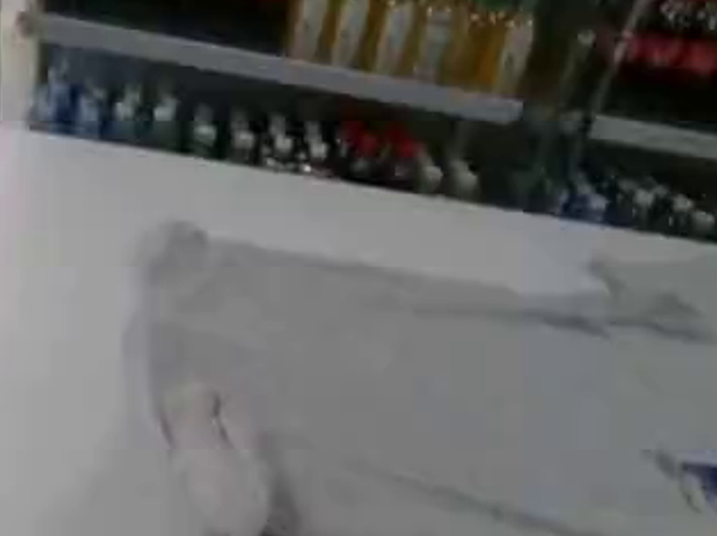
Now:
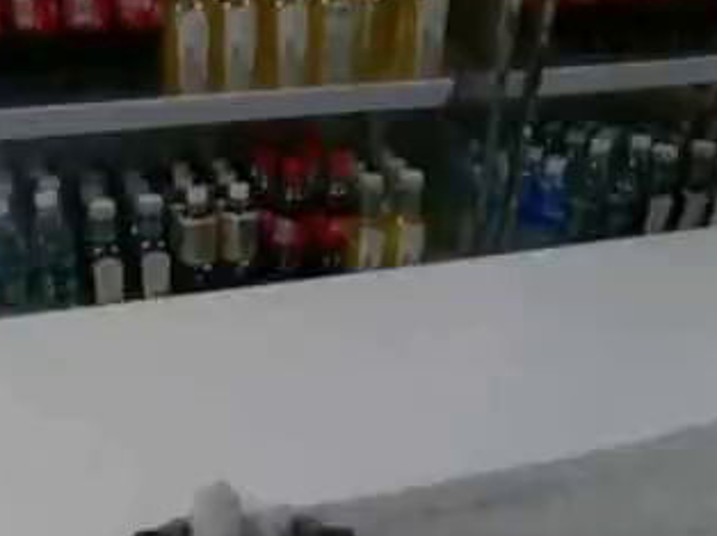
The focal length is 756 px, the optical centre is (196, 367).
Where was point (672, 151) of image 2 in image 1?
[710, 220]
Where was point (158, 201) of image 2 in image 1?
[252, 140]
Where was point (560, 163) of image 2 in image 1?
[603, 202]
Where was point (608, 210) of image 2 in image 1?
hidden
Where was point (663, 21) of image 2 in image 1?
out of view
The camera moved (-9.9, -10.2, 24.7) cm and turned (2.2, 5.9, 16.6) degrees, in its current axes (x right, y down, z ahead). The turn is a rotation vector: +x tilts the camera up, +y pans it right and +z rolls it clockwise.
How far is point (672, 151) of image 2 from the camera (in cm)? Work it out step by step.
In image 1: (710, 220)
Lens distortion: small
With the camera's turn undone = (710, 220) rotated by (-2.2, -5.9, -16.6) degrees = (546, 137)
Parallax in x = 546 - 672 = -126 px
Pixels from centre = 546 - 196 = 350 px
Depth = (focal length * move right - pixels from centre * move ahead) / parallax = (756 * (-9.9) - 350 * 24.7) / (-126) = (-7484.4 - 8645) / (-126) = -16129.4 / (-126) = 128.0 cm
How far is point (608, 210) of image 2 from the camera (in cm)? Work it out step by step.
In image 1: hidden, so can't triangulate
Depth ~ 132.1 cm
